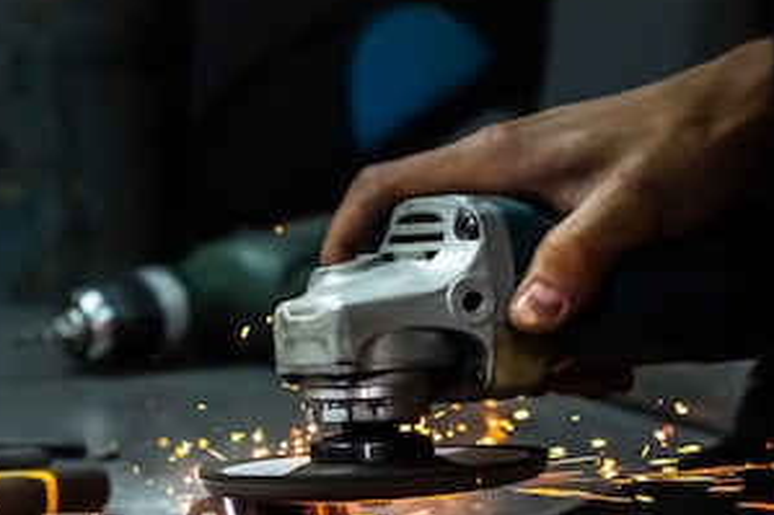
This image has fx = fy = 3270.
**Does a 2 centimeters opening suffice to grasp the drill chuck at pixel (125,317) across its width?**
No.

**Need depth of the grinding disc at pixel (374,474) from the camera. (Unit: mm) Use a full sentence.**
The camera is separated from the grinding disc at pixel (374,474) by 1118 millimeters.

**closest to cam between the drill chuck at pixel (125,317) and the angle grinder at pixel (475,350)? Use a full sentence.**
Weighing the drill chuck at pixel (125,317) against the angle grinder at pixel (475,350) for camera distance, the nearer is the angle grinder.

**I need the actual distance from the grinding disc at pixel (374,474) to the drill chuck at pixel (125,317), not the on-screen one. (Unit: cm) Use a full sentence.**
The real-world distance between the grinding disc at pixel (374,474) and the drill chuck at pixel (125,317) is approximately 59 centimeters.

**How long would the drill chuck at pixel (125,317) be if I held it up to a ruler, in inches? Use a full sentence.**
Measured end to end, the drill chuck at pixel (125,317) is approximately 3 inches.

